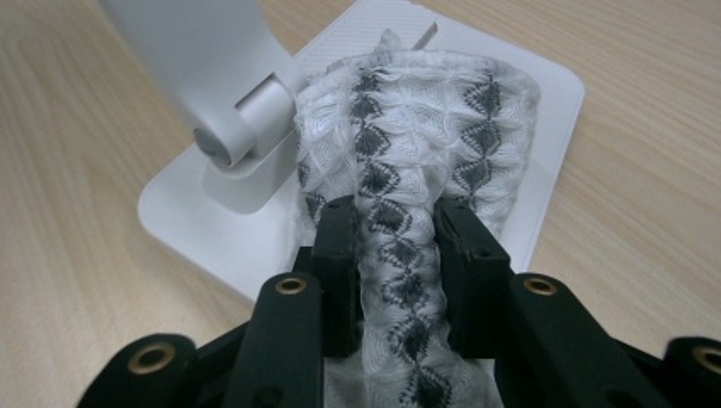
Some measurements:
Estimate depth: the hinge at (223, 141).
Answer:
From the viewpoint of this photo, the hinge at (223, 141) is 3.9 in away.
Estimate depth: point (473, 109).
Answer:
From the viewpoint of this photo, point (473, 109) is 3.5 in away.
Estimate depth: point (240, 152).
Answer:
From the viewpoint of this photo, point (240, 152) is 4.1 in away.
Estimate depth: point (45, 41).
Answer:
From the viewpoint of this photo, point (45, 41) is 7.3 in away.
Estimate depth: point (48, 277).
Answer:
From the viewpoint of this photo, point (48, 277) is 4.7 in away.
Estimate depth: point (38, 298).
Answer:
From the viewpoint of this photo, point (38, 298) is 4.5 in away.
